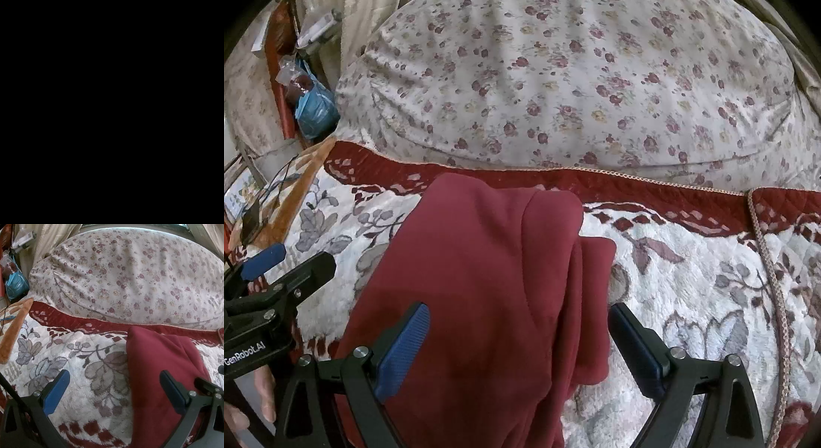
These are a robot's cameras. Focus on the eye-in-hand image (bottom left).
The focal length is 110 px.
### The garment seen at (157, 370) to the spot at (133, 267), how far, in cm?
Roughly 44.4 centimeters.

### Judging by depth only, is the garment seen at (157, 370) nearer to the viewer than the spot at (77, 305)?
Yes.

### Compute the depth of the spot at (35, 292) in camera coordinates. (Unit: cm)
Roughly 55.1 centimeters.

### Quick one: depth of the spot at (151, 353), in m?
Roughly 0.190 meters.

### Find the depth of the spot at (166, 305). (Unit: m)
Roughly 0.414 meters.

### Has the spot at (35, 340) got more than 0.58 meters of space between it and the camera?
No.

